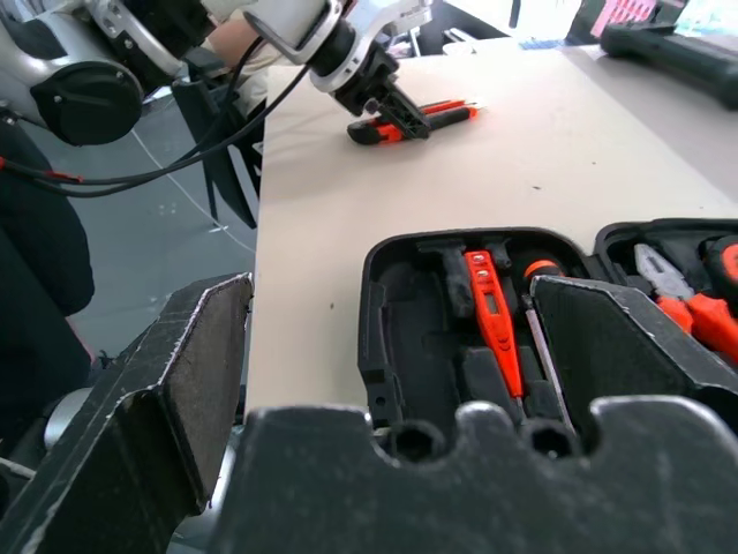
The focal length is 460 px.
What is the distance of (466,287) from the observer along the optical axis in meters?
0.277

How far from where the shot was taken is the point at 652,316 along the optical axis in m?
0.068

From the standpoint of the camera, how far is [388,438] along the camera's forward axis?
53 millimetres

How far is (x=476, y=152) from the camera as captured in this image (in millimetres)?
433

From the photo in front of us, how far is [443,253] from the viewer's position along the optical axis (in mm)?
298

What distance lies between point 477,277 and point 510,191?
0.137 m

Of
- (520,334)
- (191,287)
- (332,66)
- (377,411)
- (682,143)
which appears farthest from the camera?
(682,143)

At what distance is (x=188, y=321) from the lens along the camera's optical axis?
0.068 meters

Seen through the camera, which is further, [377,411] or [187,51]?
[187,51]

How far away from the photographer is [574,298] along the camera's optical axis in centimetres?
8.4

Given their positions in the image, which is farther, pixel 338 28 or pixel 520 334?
pixel 338 28

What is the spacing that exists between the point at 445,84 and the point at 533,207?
0.251 m

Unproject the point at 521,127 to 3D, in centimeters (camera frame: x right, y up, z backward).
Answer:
(15.9, 15.0, -46.7)

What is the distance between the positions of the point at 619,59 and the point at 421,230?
1.473 ft

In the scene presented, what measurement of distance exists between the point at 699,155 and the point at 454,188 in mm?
235

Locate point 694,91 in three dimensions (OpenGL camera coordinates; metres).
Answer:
(0.372, 0.207, -0.518)

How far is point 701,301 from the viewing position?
0.838 ft

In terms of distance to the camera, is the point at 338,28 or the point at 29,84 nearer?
the point at 29,84

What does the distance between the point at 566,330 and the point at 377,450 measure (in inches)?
2.18

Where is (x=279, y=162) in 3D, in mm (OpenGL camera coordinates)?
(-82, 106, -432)

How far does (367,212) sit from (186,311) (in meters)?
0.307

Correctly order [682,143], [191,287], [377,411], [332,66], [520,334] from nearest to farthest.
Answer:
1. [191,287]
2. [377,411]
3. [520,334]
4. [332,66]
5. [682,143]

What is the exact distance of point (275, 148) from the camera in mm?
450
